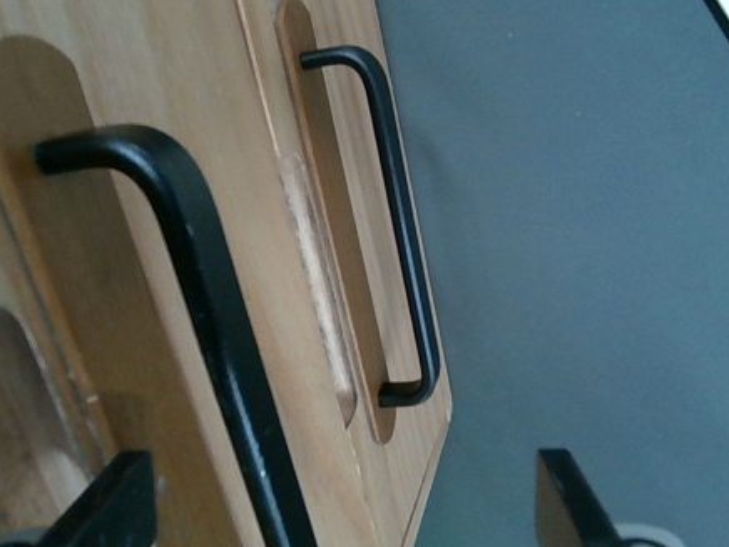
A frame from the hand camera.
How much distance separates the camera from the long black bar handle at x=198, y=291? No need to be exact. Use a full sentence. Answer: By my estimate, the long black bar handle at x=198, y=291 is 13 cm from the camera.
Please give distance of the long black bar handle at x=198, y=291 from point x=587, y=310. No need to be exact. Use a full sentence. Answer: A string stretched from the long black bar handle at x=198, y=291 to point x=587, y=310 would measure 33 cm.
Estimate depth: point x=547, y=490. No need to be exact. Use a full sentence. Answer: From the lens, point x=547, y=490 is about 13 cm away.
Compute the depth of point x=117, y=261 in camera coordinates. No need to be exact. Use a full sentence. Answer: The estimated depth of point x=117, y=261 from the camera is 15 cm.
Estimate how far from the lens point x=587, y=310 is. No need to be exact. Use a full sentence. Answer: The distance between the lens and point x=587, y=310 is 41 cm.
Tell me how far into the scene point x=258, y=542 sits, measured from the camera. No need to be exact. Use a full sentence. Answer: In this image, the depth of point x=258, y=542 is roughly 20 cm.
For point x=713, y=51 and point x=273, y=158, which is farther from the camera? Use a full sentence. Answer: As for point x=713, y=51 and point x=273, y=158, the farther away is point x=713, y=51.
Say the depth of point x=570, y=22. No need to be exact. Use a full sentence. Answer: Point x=570, y=22 lies at roughly 34 cm from the camera.
